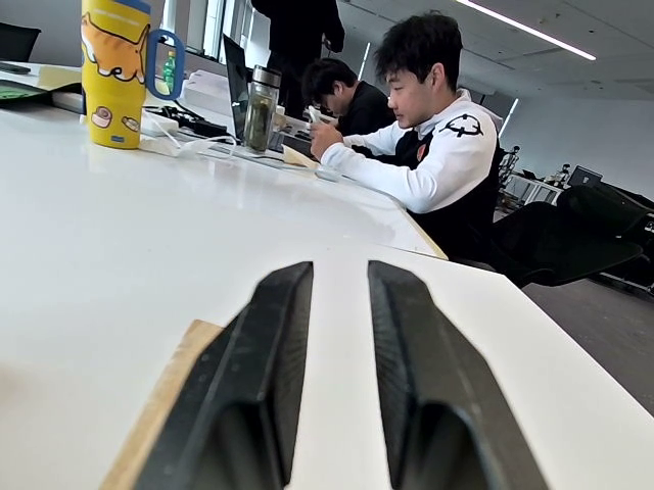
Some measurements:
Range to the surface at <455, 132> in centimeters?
Around 76.5 cm
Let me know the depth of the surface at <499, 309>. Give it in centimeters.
Around 35.3 cm
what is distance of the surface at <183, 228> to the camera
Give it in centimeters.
Around 30.9 cm
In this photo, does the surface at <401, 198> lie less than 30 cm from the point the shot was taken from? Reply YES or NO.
NO
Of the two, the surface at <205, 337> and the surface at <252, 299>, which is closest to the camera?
The surface at <252, 299>
